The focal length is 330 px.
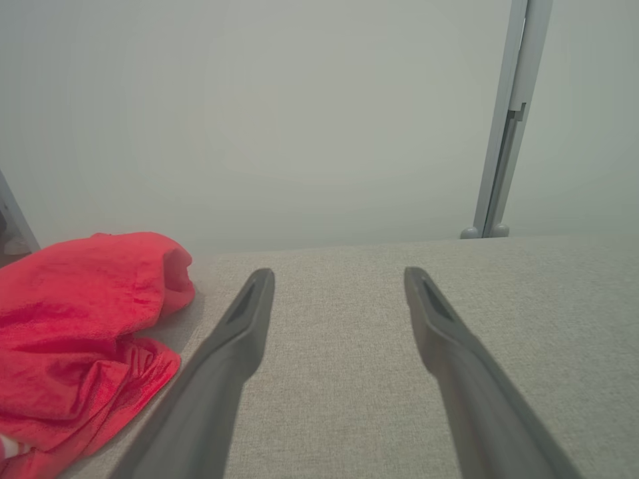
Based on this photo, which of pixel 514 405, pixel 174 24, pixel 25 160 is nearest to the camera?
pixel 514 405

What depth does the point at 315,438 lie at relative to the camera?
0.679 ft

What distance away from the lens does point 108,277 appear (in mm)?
248

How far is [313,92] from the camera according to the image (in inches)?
23.84

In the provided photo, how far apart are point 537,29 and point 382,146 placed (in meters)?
0.34

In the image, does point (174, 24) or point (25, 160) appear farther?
point (25, 160)

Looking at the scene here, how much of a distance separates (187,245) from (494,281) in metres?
0.63

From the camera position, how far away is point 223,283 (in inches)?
14.99

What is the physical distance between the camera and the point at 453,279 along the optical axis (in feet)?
1.14

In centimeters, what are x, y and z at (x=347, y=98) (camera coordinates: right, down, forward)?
(5.4, -26.0, 61.0)

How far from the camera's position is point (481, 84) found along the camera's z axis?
1.958 ft

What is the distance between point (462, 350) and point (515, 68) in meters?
0.71

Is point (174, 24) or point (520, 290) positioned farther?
point (174, 24)

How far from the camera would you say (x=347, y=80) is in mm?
596

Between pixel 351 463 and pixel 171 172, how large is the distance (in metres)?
0.63

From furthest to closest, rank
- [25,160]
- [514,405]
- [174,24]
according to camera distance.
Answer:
[25,160] → [174,24] → [514,405]

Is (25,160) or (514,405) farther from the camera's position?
(25,160)

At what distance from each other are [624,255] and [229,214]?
2.200 ft

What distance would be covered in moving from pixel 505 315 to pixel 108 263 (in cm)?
33.6

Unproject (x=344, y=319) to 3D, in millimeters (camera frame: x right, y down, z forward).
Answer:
(24, 75, 302)

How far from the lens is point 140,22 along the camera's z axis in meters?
0.55

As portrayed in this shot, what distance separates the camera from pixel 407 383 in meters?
0.23

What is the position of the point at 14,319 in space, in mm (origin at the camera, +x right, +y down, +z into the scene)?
(-190, 50, 208)
